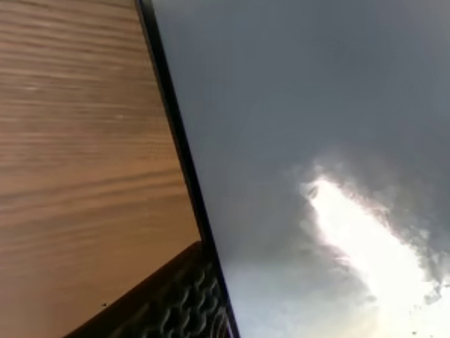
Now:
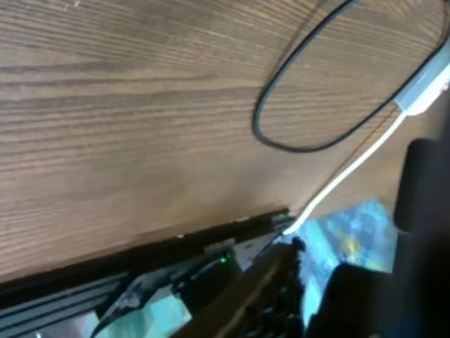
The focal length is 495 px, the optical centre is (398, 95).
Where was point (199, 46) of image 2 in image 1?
hidden
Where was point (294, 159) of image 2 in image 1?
hidden
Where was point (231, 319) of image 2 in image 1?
on the gripper
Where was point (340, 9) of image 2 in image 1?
out of view
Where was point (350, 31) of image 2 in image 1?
out of view
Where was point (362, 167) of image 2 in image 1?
out of view
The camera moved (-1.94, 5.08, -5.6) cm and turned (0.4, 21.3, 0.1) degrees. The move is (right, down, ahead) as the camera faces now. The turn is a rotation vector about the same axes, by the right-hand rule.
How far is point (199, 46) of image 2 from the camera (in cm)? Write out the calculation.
Same point in image 1: hidden, so can't triangulate
Estimated depth ≈ 29.2 cm
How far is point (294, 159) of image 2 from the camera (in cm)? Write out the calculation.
Same point in image 1: hidden, so can't triangulate
Estimated depth ≈ 53.0 cm
